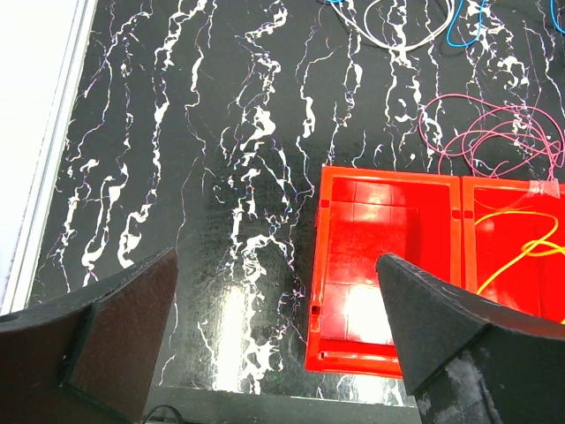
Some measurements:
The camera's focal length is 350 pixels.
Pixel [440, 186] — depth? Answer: Seen from the camera, pixel [440, 186] lies at a depth of 29.8 cm.
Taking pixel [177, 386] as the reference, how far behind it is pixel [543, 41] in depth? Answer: Taking pixel [177, 386] as the reference, pixel [543, 41] is farther away by 7.1 cm.
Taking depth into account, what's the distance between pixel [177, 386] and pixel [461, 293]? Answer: A string stretched from pixel [177, 386] to pixel [461, 293] would measure 32.5 cm.
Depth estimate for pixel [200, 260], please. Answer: The distance from the camera to pixel [200, 260] is 36.8 cm.
